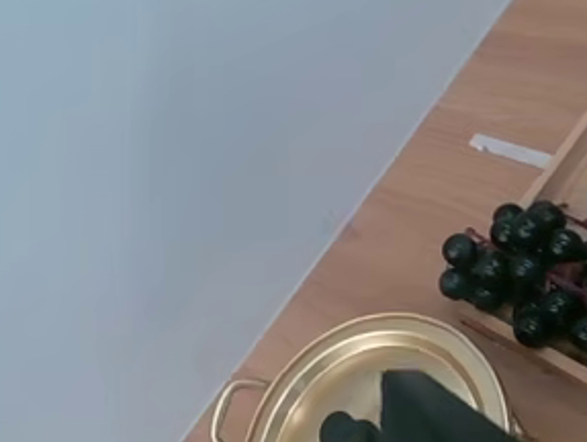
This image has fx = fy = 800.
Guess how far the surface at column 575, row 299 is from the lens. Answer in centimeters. Its depth is about 45.4 cm.
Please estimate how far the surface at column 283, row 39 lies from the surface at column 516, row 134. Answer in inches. Approximately 7.4 in.
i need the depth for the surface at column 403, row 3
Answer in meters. About 0.620 m.
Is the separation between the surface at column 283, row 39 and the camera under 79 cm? yes
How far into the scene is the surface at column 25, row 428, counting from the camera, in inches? It's 21.4 in away.
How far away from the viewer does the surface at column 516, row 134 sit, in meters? The depth is 0.601 m.
